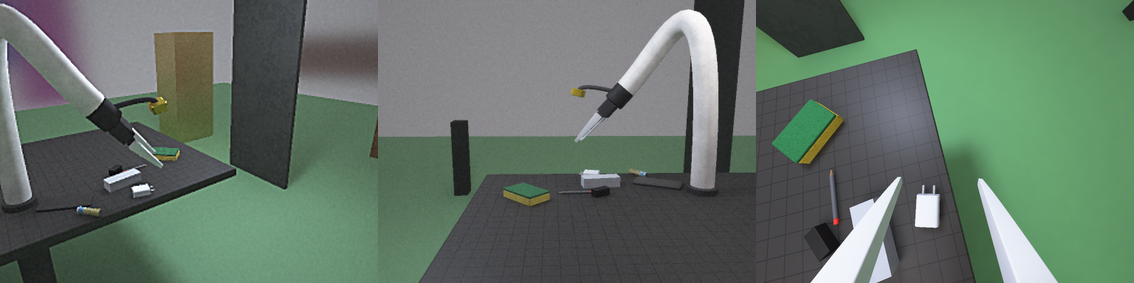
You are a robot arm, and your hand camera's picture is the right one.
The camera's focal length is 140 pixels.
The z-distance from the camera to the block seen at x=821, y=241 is 8.7 in.
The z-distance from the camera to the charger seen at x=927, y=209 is 8.8 in.
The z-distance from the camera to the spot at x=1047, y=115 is 34.7 in.
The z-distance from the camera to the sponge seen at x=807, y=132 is 10.4 in.
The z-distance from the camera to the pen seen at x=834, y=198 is 9.8 in.
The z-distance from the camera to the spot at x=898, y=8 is 47.1 in.
